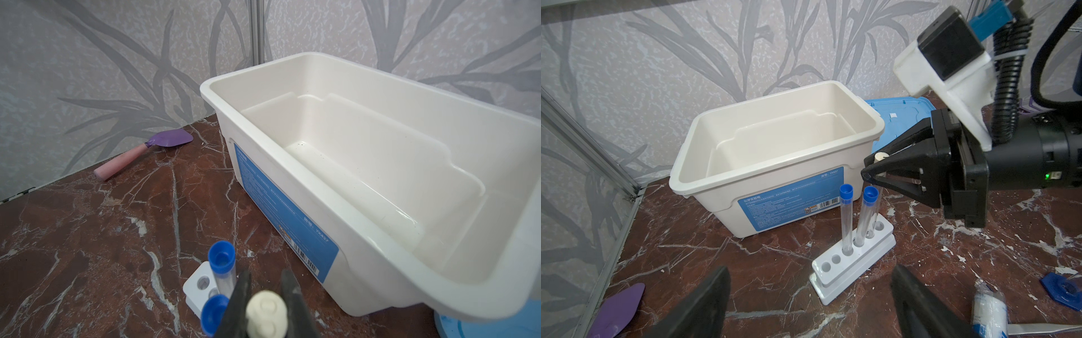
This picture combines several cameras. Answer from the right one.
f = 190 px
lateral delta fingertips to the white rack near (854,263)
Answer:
Right: 2.6 inches.
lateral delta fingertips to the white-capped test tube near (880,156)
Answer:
Right: 3.1 inches.
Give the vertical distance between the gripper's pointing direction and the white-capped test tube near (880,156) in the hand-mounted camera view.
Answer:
Up: 0.2 inches.
